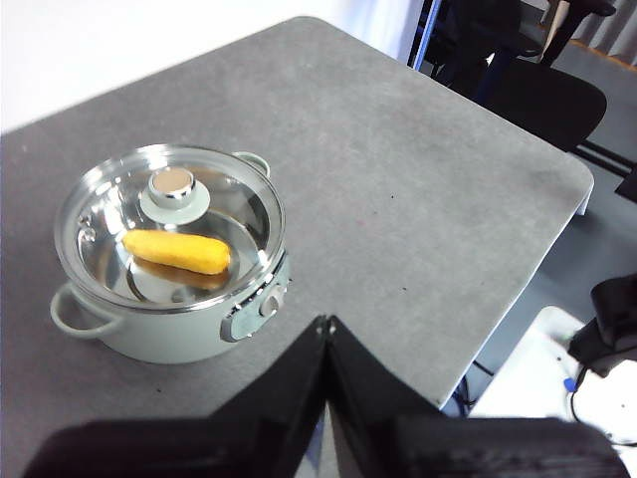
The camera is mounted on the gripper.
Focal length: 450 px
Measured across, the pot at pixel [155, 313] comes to 24 cm.
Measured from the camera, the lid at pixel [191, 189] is 46 cm away.
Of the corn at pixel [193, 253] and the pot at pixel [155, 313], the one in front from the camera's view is the pot.
